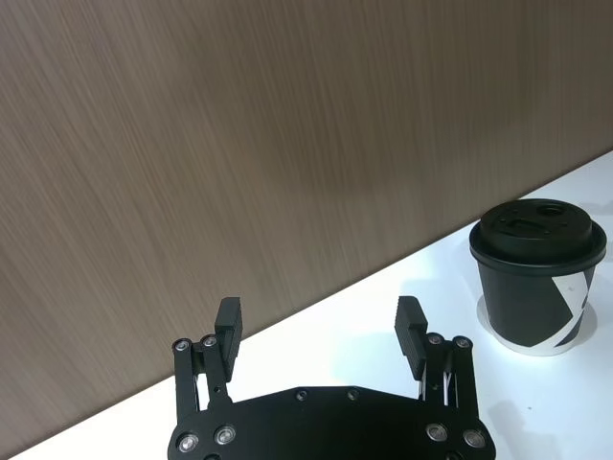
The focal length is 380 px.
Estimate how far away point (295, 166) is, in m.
0.39
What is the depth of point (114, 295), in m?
0.35
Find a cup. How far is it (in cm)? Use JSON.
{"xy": [537, 249], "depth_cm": 25.6}
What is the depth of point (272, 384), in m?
0.35
